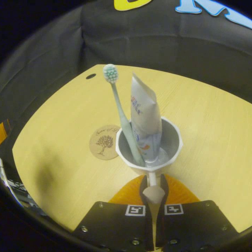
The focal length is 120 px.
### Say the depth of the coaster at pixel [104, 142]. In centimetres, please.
22.9 centimetres.

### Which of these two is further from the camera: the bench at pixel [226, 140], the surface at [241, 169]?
The bench at pixel [226, 140].

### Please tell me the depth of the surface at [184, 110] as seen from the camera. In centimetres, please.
24.9 centimetres.

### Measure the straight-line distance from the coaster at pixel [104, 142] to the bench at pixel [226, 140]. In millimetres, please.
260 millimetres.

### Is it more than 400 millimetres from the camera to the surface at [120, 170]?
No.

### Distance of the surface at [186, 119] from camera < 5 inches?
No.

